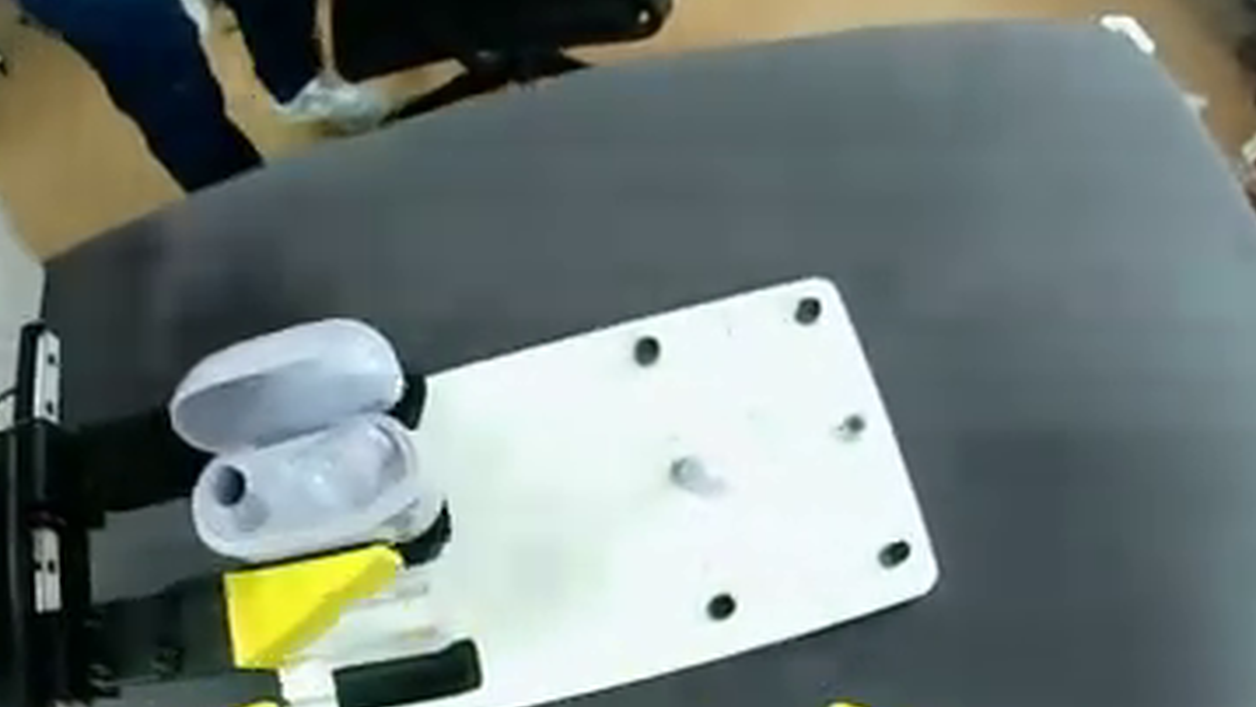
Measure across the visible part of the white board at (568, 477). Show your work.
Real span ≈ 15.8 cm
Endpoints: (535, 347), (622, 682)
Span in pixels = √((622 - 535)² + (682 - 347)²) = 346 px
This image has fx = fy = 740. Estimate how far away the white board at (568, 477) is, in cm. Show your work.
Depth = focal length × real span / span in pixels = 740 × 15.8 / 346 = 33.8 cm
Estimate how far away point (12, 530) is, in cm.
14.1
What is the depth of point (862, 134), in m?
0.378
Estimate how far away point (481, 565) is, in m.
0.320
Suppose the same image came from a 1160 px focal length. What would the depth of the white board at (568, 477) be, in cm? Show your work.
Depth = focal length × real span / span in pixels = 1160 × 15.8 / 346 = 53.0 cm
